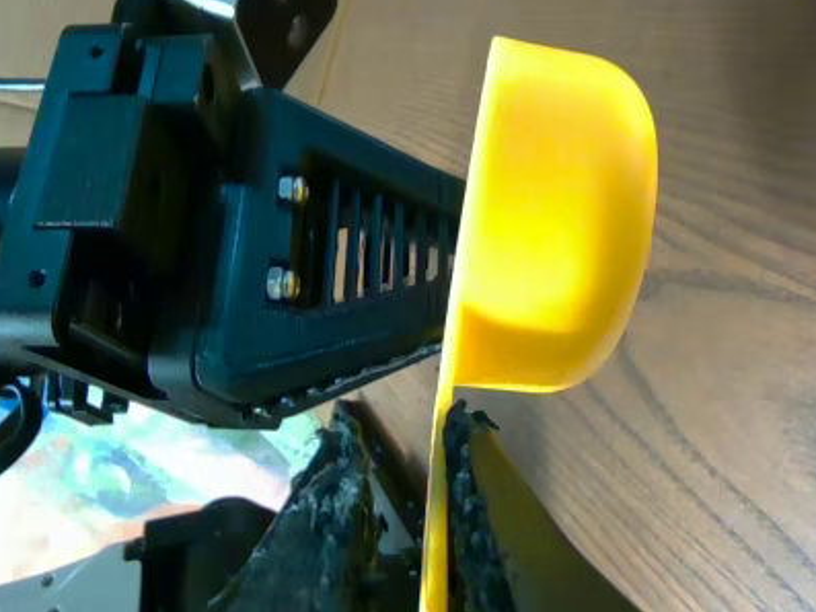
Find the left/right offset of the yellow plastic measuring spoon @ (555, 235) relative to the tips of the gripper. Give it in centimetres. A rough figure will do.
3 centimeters right.

Determine the vertical component, in the gripper camera image, of the yellow plastic measuring spoon's offset from the gripper's pointing line. Give it in centimetres. A rough figure will do.
3 centimeters up.

